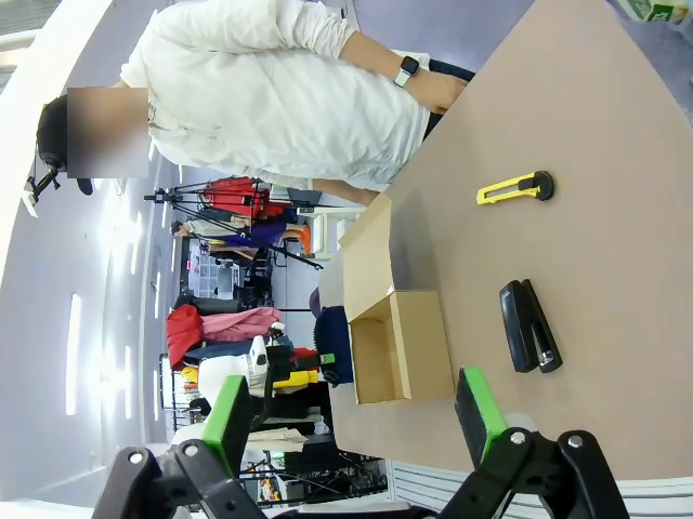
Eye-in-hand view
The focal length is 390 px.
Which of the spot at (363,302) and the box seen at (417,346) is at the greater distance from the camera?
The spot at (363,302)
How far from the camera would you say the spot at (74,322) is? Measure in centimeters. No need to be exact. Don't use digits.
Three hundred five centimetres
Which is nearer to us in this shot, the spot at (52,277) or the spot at (99,241)?
The spot at (52,277)
Could you figure out which of the spot at (282,117) and the spot at (106,368) is farther away?
The spot at (106,368)
